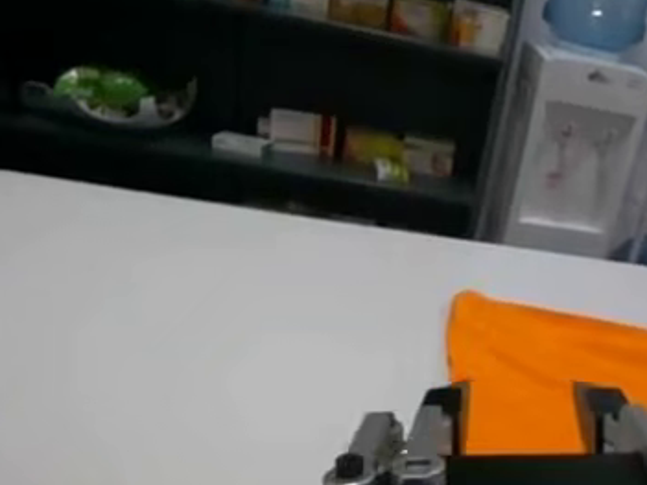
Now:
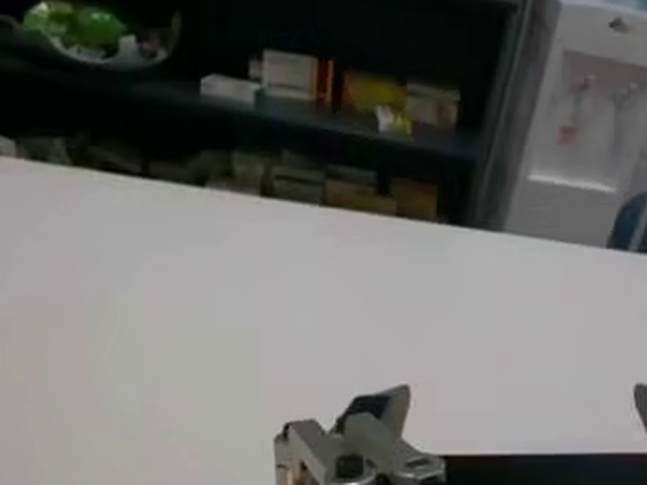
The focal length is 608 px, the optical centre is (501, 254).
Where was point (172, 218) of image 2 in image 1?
[178, 222]
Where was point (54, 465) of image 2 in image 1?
[75, 387]
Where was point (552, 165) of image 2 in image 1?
[540, 208]
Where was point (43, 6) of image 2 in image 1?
[73, 73]
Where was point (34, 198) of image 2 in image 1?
[64, 206]
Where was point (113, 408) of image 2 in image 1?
[122, 352]
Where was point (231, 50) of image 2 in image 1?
[245, 112]
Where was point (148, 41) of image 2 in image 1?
[166, 102]
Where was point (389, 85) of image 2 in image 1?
[388, 139]
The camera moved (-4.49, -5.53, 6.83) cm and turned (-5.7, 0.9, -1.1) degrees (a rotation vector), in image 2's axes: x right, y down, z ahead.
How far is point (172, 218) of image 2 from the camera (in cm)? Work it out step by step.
Same point in image 1: (178, 222)
Lens distortion: small
With the camera's turn undone = (178, 222) rotated by (5.7, -0.9, 1.1) degrees = (163, 154)
Shift in y = 154 − 218 = -64 px
Pixels from centre = 154 − 254 = -100 px
Depth = (focal length × move down − pixels from centre × move ahead) ÷ shift = (608 × (-5.53) − (-100) × 6.83) ÷ (-64) = (-3362.24 − (-683)) ÷ (-64) = -2679.24 ÷ (-64) = 41.9 cm
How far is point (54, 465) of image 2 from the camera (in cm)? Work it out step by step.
Same point in image 1: (75, 387)
Lens distortion: too large to triangulate
Depth by eye ≈ 25.7 cm
